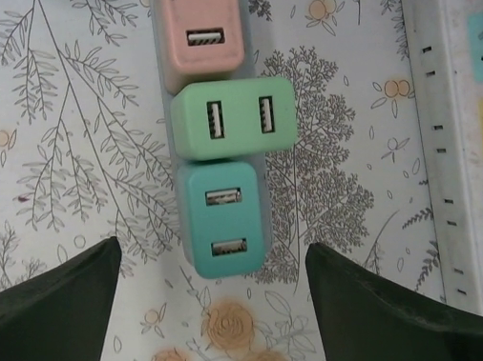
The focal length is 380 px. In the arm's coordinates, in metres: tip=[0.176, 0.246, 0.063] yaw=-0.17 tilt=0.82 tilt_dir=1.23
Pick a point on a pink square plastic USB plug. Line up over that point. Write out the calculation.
Pink square plastic USB plug: at (197, 7)
Going straight down, the gripper lands at: (212, 249)
Error right in the picture ≈ -0.008 m
Error up in the picture ≈ 0.084 m
Picture right, in the arm's axes = (cos(yaw), sin(yaw)) = (cos(-0.17), sin(-0.17)) = (0.986, -0.169)
Picture up, in the arm's axes = (-sin(yaw), cos(yaw)) = (0.169, 0.986)
Move = error right × picture right + error up × picture up = -0.008 × (0.986, -0.169) + 0.084 × (0.169, 0.986) = (0.006, 0.084) m
Goal = tip + move = (0.176, 0.246) + (0.006, 0.084) = (0.182, 0.330) m
Length of the move = √(0.006² + 0.084²) = 0.084 m
Lined up before moving (within 0.02 m)? 0.084 ≥ 0.02, so no
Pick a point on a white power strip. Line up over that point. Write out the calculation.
White power strip: at (447, 26)
Going straight down, the gripper lands at: (212, 249)
Error right in the picture ≈ 0.122 m
Error up in the picture ≈ 0.105 m
Picture right, in the arm's axes = (cos(yaw), sin(yaw)) = (cos(-0.17), sin(-0.17)) = (0.986, -0.169)
Picture up, in the arm's axes = (-sin(yaw), cos(yaw)) = (0.169, 0.986)
Move = error right × picture right + error up × picture up = 0.122 × (0.986, -0.169) + 0.105 × (0.169, 0.986) = (0.138, 0.083) m
Goal = tip + move = (0.176, 0.246) + (0.138, 0.083) = (0.314, 0.329) m
Length of the move = √(0.138² + 0.083²) = 0.161 m
Lined up before moving (within 0.02 m)? 0.161 ≥ 0.02, so no
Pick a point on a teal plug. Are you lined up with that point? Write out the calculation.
Teal plug: at (220, 208)
Going straight down, the gripper lands at: (212, 249)
Error right in the picture ≈ 0.000 m
Error up in the picture ≈ 0.018 m
Picture right, in the arm's axes = (cos(yaw), sin(yaw)) = (cos(-0.17), sin(-0.17)) = (0.986, -0.169)
Picture up, in the arm's axes = (-sin(yaw), cos(yaw)) = (0.169, 0.986)
Move = error right × picture right + error up × picture up = 0.000 × (0.986, -0.169) + 0.018 × (0.169, 0.986) = (0.003, 0.018) m
Goal = tip + move = (0.176, 0.246) + (0.003, 0.018) = (0.179, 0.264) m
Length of the move = √(0.003² + 0.018²) = 0.018 m
Lined up (within 0.02 m)? 0.018 < 0.02, so yes
